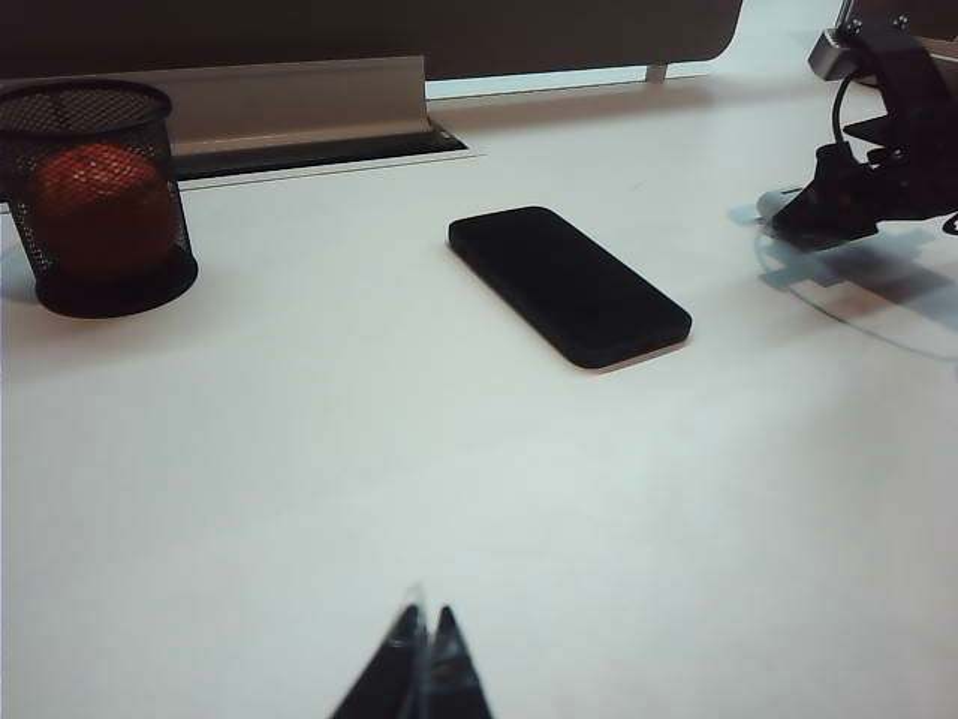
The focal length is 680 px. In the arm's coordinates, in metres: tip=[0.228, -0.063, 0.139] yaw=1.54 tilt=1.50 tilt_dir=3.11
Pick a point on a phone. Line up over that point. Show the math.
Phone: pixel (587, 303)
Going straight down, the gripper lands: below the image
Error right in the image ≈ 0.060 m
Error up in the image ≈ 0.280 m
Image right, in the arm's axes = (cos(yaw), sin(yaw)) = (cos(1.54), sin(1.54)) = (0.031, 1.000)
Image up, in the arm's axes = (-sin(yaw), cos(yaw)) = (-1.000, 0.031)
Move = error right × image right + error up × image up = 0.060 × (0.031, 1.000) + 0.280 × (-1.000, 0.031) = (-0.278, 0.069) m
New position = tip + move = (0.228, -0.063) + (-0.278, 0.069) = (-0.050, 0.006) m
Length of the move = √((-0.278)² + 0.069²) = 0.286 m
Lined up already (within 0.02 m)? 0.286 ≥ 0.02, so no
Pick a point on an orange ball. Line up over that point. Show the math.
Orange ball: pixel (101, 202)
Going straight down, the gripper lands: below the image
Error right in the image ≈ -0.183 m
Error up in the image ≈ 0.258 m
Image right, in the arm's axes = (cos(yaw), sin(yaw)) = (cos(1.54), sin(1.54)) = (0.031, 1.000)
Image up, in the arm's axes = (-sin(yaw), cos(yaw)) = (-1.000, 0.031)
Move = error right × image right + error up × image up = -0.183 × (0.031, 1.000) + 0.258 × (-1.000, 0.031) = (-0.264, -0.175) m
New position = tip + move = (0.228, -0.063) + (-0.264, -0.175) = (-0.036, -0.238) m
Length of the move = √((-0.264)² + (-0.175)²) = 0.317 m
Lined up already (within 0.02 m)? 0.317 ≥ 0.02, so no
